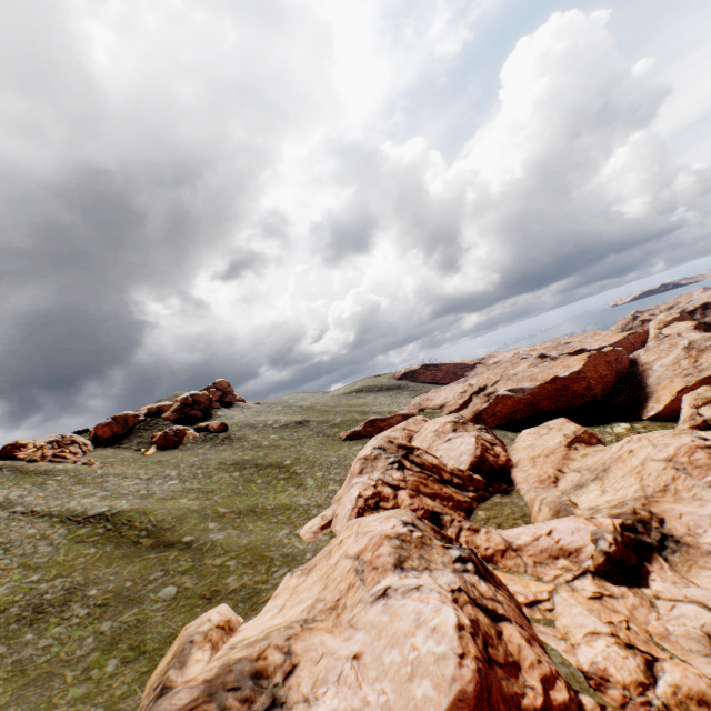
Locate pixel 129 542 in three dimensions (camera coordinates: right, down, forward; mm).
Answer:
(-20012, 16570, 31469)

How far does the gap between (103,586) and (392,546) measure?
22265mm

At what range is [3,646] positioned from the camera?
835 inches

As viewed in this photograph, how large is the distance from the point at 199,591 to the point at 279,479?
21055 mm

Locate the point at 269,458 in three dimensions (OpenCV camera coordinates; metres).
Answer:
(-13.30, 15.87, 54.91)

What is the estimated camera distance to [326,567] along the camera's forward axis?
2370 centimetres

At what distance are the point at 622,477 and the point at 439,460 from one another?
55.5ft

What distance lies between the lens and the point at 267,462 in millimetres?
53062

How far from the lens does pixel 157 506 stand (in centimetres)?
3741

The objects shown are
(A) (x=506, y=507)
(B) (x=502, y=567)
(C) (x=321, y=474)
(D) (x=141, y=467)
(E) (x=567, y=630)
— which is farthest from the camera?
(D) (x=141, y=467)

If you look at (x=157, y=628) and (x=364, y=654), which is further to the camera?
(x=157, y=628)

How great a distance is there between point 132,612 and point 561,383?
65940mm

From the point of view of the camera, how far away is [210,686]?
15914 mm

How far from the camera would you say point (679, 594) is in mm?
20719

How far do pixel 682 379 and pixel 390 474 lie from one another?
171 feet

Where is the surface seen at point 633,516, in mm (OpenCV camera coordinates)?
(21075, 12157, 26922)

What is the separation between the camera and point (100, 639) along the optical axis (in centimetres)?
2188

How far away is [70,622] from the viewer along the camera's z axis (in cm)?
2302

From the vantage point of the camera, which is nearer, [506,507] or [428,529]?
[428,529]

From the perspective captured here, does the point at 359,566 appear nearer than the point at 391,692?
No

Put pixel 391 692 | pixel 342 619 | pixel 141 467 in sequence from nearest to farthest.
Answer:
pixel 391 692, pixel 342 619, pixel 141 467

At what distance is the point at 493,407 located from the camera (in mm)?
61688

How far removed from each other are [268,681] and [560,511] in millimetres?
25057
